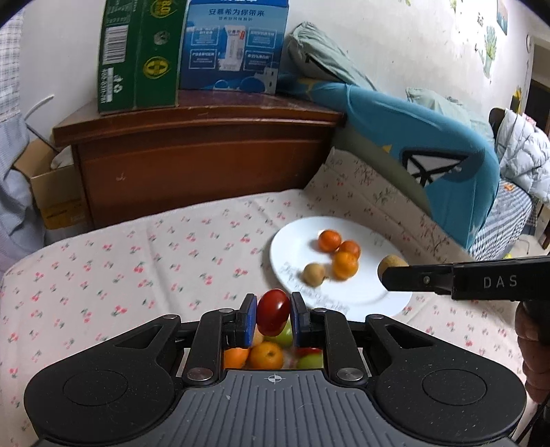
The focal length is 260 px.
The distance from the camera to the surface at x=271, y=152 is 43.6 centimeters.
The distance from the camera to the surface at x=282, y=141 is 43.1 centimeters.
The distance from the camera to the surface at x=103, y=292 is 24.7 centimeters.
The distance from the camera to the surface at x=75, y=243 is 28.9 centimeters.
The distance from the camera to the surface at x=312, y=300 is 27.9 centimeters.
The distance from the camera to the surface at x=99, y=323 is 21.6 centimeters.
